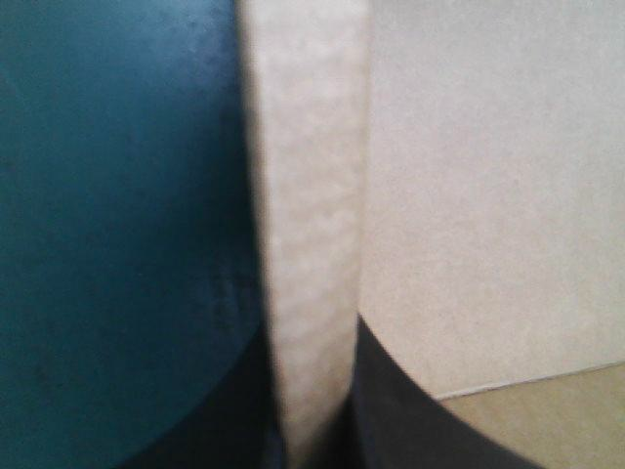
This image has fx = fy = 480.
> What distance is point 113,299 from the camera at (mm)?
164 millimetres
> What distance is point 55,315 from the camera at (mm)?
162 millimetres
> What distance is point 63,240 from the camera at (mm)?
156 millimetres
